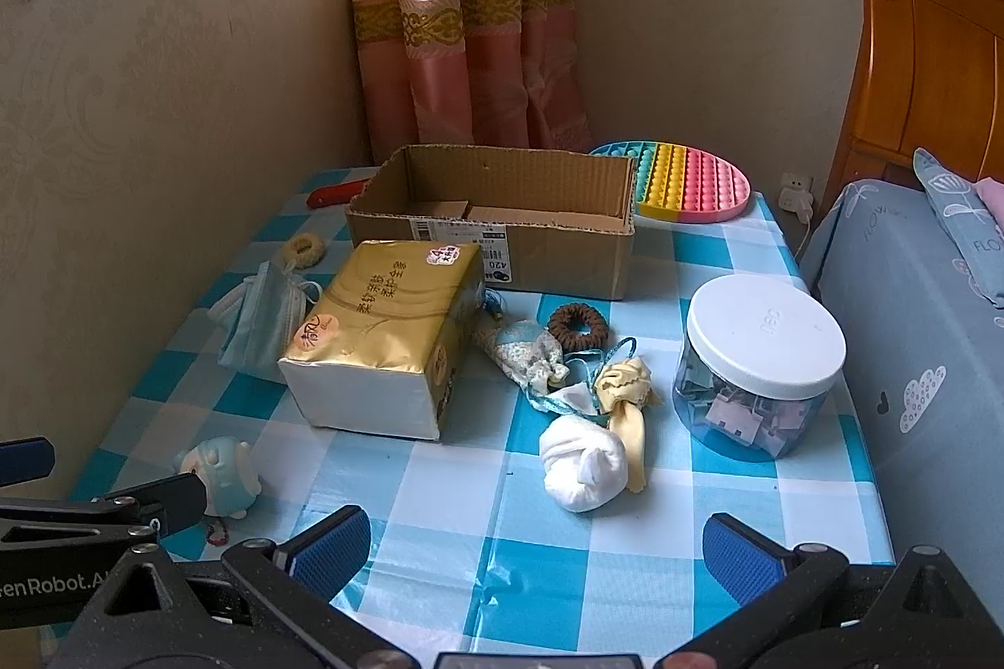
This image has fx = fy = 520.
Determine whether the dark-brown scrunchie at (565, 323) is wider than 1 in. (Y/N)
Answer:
Y
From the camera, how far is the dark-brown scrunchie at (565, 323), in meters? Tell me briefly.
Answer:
The camera sees the dark-brown scrunchie at (565, 323) at a depth of 0.366 m.
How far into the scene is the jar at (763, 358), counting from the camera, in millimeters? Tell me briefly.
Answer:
Measured from the camera, the jar at (763, 358) is 261 mm away.
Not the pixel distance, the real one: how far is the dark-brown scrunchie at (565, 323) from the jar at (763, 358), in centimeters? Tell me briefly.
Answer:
The straight-line distance between the dark-brown scrunchie at (565, 323) and the jar at (763, 358) is 15.0 cm.
